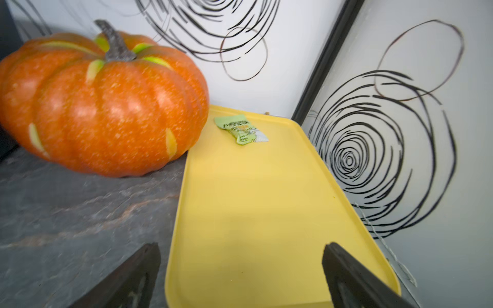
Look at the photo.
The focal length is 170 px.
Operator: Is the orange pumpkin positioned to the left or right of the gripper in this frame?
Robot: left
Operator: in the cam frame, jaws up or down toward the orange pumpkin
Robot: up
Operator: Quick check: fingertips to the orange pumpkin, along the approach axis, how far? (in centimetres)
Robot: 9.3 cm
